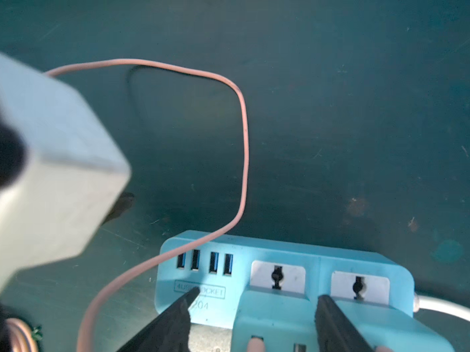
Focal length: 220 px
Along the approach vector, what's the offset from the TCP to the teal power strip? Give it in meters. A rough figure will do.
That'd be 0.04m.
